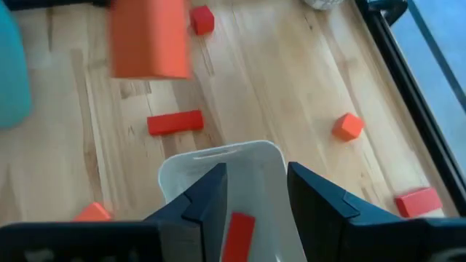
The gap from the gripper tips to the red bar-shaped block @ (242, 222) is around 0.220m.
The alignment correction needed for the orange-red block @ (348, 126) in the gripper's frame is 0.152m to the right and 0.058m down.
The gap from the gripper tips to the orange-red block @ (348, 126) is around 0.283m.
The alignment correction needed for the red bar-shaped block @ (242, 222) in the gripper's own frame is 0.005m to the left and 0.162m down.
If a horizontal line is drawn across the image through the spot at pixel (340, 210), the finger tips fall above it.
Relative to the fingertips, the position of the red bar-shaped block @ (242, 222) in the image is lower.
